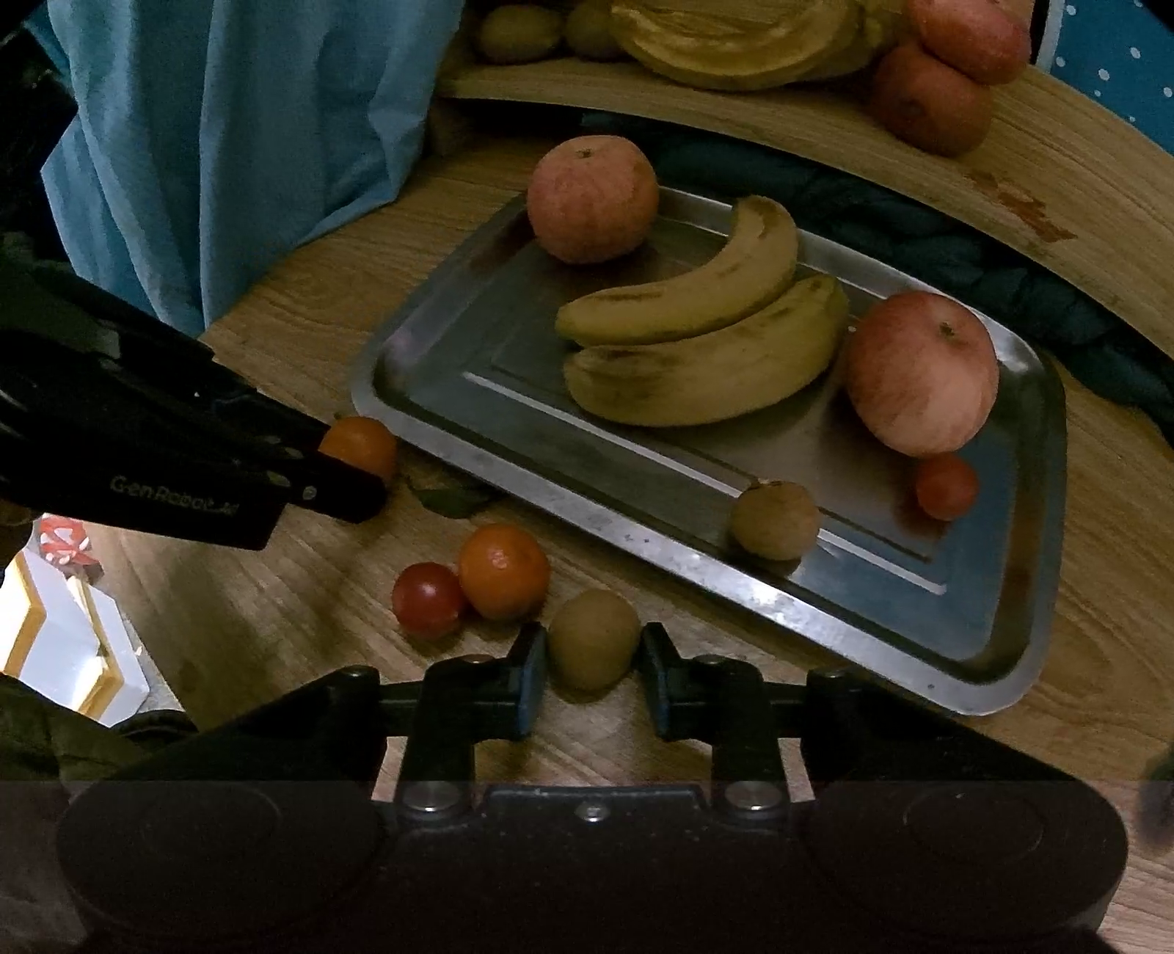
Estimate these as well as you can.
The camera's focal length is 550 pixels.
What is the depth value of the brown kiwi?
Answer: roughly 14.4 cm
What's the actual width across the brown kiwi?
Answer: roughly 2.4 cm
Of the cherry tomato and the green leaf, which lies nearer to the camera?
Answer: the cherry tomato
